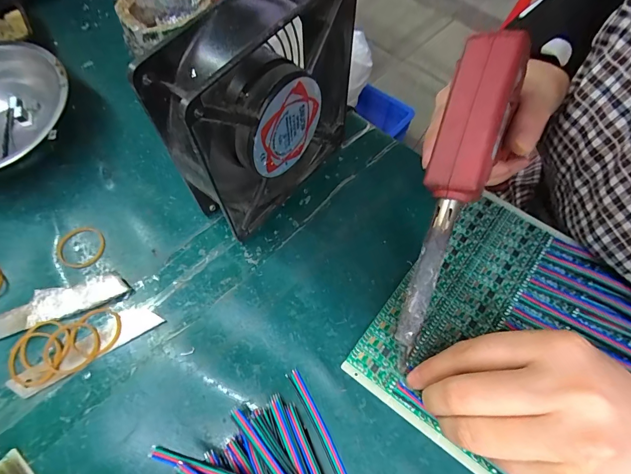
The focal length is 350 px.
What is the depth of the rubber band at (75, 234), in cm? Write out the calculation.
Endpoints: (55, 247), (105, 247)
True size ~ 3.7 cm
Size in the image = 105 - 55 = 50 px
Depth = focal length * true size / size in the image = 350 * 3.7 / 50 = 25.9 cm
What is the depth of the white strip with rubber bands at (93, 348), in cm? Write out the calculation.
Endpoints: (7, 387), (151, 310)
True size ~ 10.5 cm
Size in the image = sqrt((151 - 7)**2 + (387 - 310)**2) = 163 px
Depth = focal length * true size / size in the image = 350 * 10.5 / 163 = 22.5 cm
